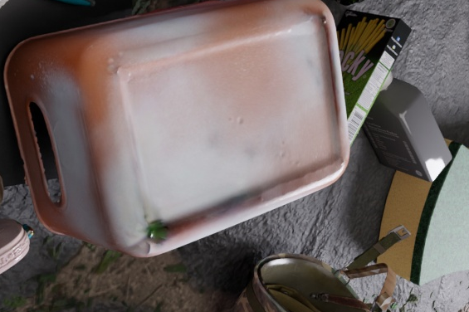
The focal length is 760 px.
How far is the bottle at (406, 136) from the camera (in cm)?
91.6
